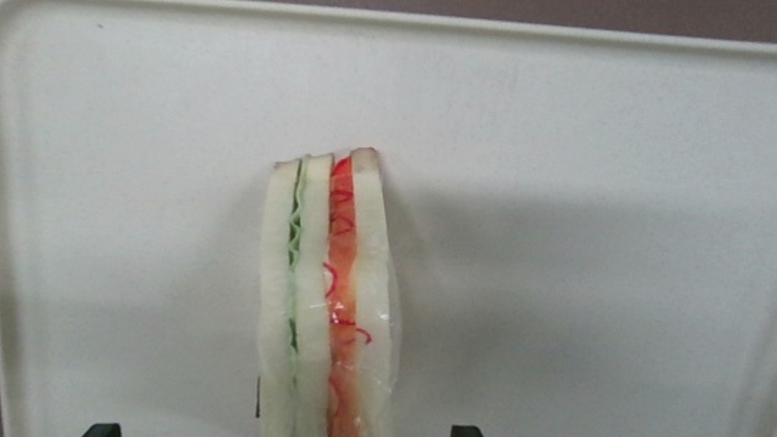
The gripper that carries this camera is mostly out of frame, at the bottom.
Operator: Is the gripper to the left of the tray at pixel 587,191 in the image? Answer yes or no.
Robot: yes
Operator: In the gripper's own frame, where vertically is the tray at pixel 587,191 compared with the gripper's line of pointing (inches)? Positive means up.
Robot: 2.6
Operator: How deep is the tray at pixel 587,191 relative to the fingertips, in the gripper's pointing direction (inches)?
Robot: 3.5
